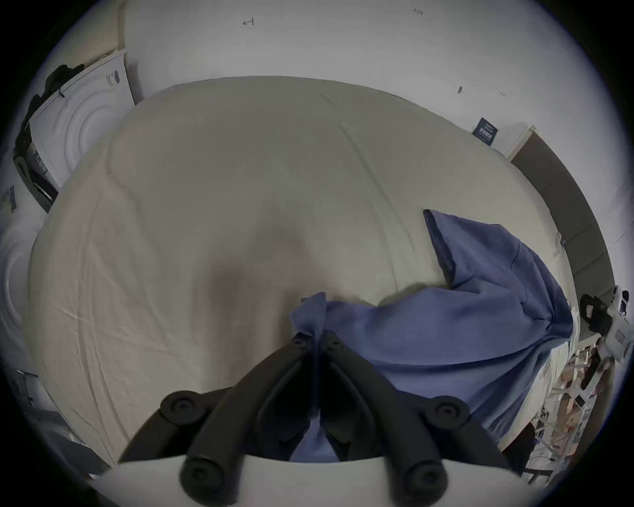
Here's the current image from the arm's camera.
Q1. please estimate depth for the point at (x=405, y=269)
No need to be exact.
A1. About 18 centimeters

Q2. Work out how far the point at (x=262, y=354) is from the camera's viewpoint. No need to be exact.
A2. About 13 centimeters

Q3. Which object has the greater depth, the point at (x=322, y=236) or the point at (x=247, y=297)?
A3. The point at (x=322, y=236)

